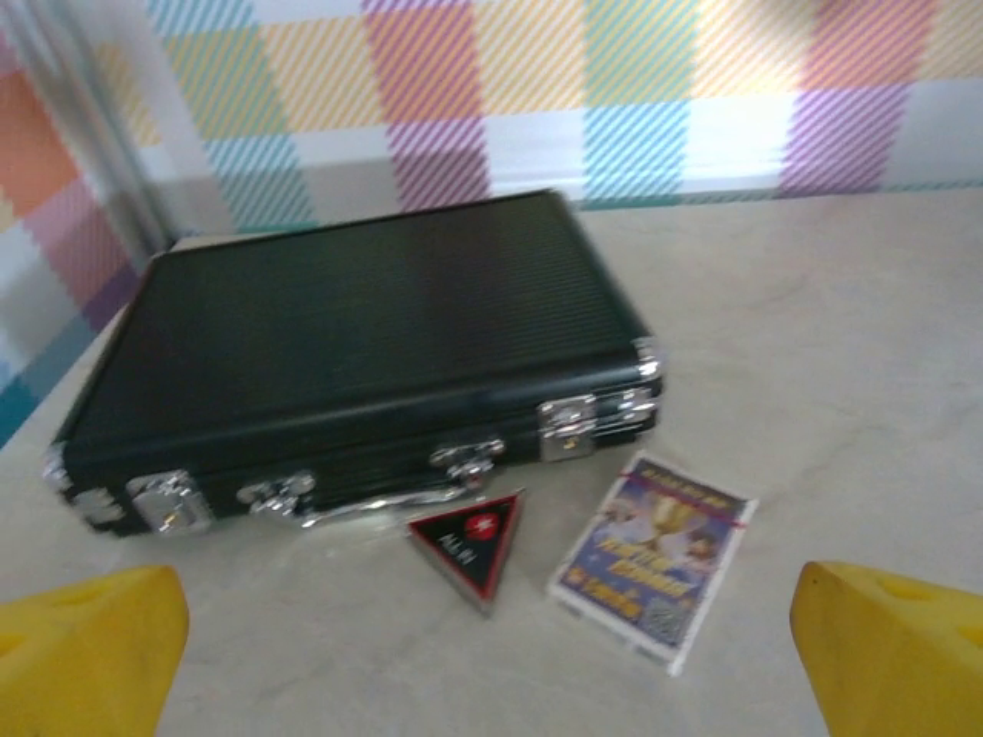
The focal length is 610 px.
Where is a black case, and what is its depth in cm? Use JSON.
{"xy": [309, 376], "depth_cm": 29.8}
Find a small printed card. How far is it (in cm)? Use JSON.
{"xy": [642, 571], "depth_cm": 25.6}
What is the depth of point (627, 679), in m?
0.24
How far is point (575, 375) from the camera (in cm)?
28.2
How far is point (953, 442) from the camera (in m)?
0.31
